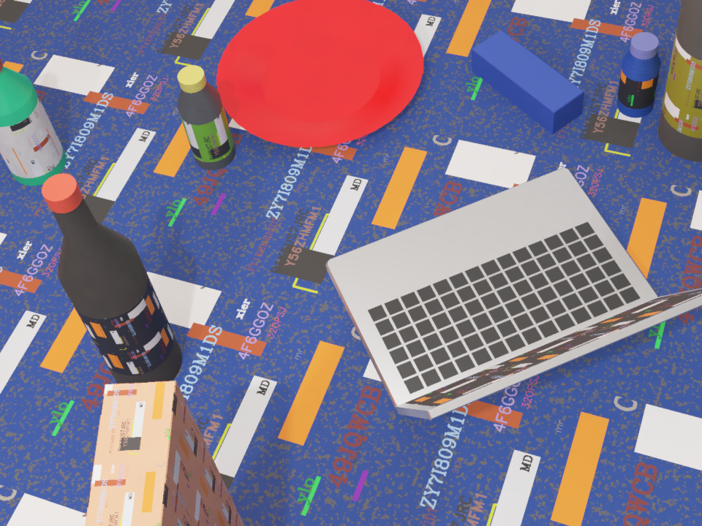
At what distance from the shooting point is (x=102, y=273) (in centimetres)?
101.0

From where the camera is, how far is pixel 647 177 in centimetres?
126.9

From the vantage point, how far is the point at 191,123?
1275 millimetres

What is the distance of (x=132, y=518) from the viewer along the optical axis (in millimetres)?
747

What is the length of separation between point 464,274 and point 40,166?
524 mm

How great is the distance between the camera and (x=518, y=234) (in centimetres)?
122.7

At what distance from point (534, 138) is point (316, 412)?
0.430 m

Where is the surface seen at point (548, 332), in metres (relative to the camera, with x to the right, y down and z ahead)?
(0.203, 0.072, 1.151)

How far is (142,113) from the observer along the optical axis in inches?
55.35

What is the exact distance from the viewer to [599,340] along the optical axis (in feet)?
3.157

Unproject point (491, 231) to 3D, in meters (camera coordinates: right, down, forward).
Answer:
(0.155, -0.034, 1.233)

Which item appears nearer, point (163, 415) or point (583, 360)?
point (163, 415)

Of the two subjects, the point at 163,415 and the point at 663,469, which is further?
the point at 663,469

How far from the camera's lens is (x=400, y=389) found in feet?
3.714

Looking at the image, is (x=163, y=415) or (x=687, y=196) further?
(x=687, y=196)

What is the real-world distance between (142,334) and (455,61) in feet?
1.839

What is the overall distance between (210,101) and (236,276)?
0.656 feet
